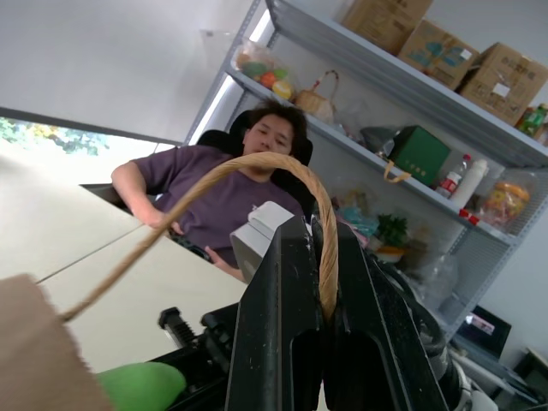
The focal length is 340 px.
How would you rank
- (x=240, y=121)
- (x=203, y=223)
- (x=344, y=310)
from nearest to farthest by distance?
(x=344, y=310), (x=203, y=223), (x=240, y=121)

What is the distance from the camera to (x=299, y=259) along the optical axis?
0.069 m

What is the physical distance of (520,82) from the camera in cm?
136.1

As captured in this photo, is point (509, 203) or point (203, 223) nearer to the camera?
point (203, 223)

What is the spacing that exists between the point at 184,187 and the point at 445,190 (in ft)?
3.678

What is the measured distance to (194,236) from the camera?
92.7 cm

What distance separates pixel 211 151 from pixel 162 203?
0.253 m

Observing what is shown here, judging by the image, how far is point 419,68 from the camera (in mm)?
1407

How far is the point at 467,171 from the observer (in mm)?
1482

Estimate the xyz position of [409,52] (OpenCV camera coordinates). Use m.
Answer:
(0.569, -0.639, 1.402)

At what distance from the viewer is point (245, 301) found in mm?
65

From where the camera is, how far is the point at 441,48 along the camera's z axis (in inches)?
54.59

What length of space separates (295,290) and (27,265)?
0.445 metres

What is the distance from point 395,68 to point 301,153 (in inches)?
23.98

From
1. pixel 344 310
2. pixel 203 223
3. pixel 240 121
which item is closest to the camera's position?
pixel 344 310

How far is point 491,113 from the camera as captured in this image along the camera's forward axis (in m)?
1.391

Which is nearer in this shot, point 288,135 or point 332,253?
point 332,253

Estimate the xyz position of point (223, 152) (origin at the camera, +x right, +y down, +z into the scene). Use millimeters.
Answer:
(-173, -182, 1176)

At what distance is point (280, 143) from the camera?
1.093 metres

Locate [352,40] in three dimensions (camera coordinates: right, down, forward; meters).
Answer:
(0.326, -0.683, 1.393)

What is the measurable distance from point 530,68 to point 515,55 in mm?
79

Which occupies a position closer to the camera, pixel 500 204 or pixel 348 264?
pixel 348 264
